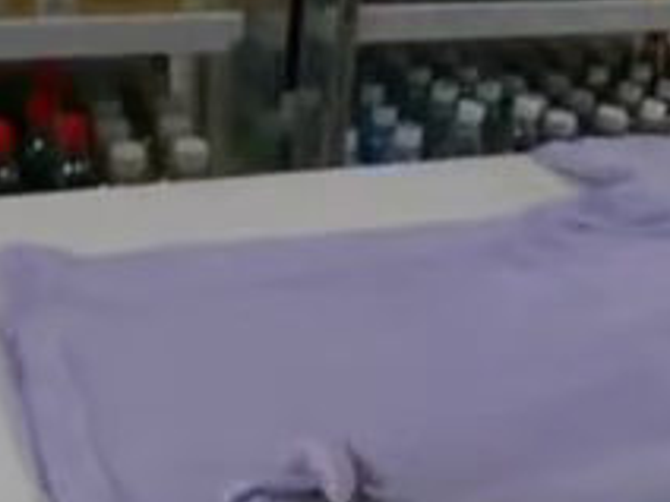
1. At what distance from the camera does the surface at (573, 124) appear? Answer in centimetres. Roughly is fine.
approx. 133 cm
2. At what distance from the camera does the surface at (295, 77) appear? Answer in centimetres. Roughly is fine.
approx. 104 cm
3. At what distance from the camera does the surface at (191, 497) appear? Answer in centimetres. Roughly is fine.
approx. 34 cm
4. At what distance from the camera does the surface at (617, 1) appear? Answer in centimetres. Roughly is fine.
approx. 126 cm
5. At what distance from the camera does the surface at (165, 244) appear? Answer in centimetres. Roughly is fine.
approx. 48 cm
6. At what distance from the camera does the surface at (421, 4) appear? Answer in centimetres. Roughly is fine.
approx. 116 cm
